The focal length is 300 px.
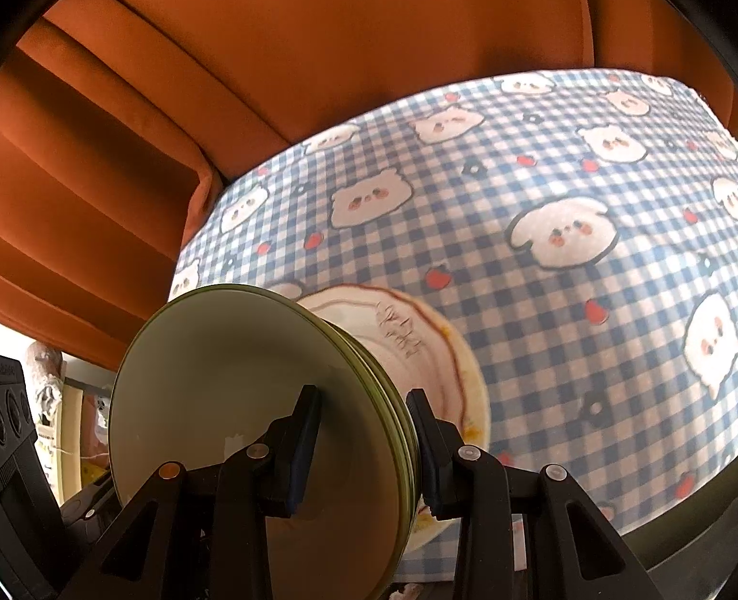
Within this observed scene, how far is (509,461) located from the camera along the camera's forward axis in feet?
0.556

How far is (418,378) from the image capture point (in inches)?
7.00

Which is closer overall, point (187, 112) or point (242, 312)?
point (242, 312)

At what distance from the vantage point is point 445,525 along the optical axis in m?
0.134

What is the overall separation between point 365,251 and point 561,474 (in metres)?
0.262

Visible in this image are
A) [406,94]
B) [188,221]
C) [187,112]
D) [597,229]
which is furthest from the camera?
[188,221]

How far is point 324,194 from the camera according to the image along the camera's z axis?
362 mm

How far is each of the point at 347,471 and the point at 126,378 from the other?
0.104 m

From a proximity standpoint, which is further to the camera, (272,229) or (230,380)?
(272,229)

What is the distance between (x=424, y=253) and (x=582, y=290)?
147mm

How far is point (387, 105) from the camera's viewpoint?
404 mm

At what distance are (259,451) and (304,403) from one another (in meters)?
0.028

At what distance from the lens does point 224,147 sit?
40.8cm

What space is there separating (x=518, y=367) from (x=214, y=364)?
0.653 ft

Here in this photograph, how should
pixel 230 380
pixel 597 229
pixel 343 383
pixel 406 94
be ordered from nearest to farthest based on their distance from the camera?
pixel 343 383
pixel 230 380
pixel 597 229
pixel 406 94

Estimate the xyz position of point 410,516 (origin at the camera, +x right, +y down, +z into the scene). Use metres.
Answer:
(0.012, 0.059, 0.065)

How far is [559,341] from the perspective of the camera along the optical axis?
19.1 centimetres

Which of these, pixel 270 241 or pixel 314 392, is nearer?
pixel 314 392

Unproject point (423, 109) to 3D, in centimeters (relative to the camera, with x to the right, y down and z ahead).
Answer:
(8.3, -29.0, 37.5)

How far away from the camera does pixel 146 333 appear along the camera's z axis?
0.097 meters

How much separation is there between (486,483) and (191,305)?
117mm

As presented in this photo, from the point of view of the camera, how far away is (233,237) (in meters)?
0.407

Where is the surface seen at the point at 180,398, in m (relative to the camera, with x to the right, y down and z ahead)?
(-0.090, 0.045, 0.114)
